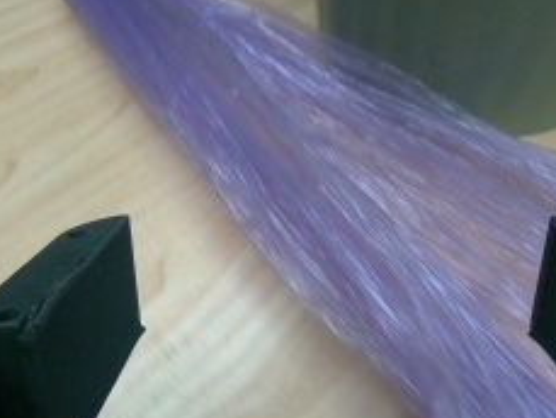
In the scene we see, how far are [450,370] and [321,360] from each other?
4.4cm

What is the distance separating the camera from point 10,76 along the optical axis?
29.9 cm

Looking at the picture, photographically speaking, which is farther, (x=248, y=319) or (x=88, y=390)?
(x=248, y=319)

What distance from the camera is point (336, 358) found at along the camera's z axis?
0.593 ft

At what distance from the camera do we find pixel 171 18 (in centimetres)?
30.4

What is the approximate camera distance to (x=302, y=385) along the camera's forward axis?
175mm

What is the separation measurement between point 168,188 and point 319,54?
0.339 ft

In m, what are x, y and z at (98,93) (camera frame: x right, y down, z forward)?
(-0.095, -0.061, 0.288)

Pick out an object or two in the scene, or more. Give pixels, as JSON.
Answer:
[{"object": "purple film", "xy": [387, 227]}]

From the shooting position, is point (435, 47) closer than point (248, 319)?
No

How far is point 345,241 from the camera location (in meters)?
0.211

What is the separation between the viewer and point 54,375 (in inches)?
2.76

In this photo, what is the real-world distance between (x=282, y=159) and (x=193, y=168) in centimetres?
4.2

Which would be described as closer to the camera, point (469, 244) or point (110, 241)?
point (110, 241)

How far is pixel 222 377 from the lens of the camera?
17.8 cm

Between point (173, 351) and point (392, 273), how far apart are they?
8.6 centimetres

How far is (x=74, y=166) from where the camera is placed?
0.249 meters

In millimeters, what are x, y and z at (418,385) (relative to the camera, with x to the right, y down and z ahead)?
(48, 59, 173)
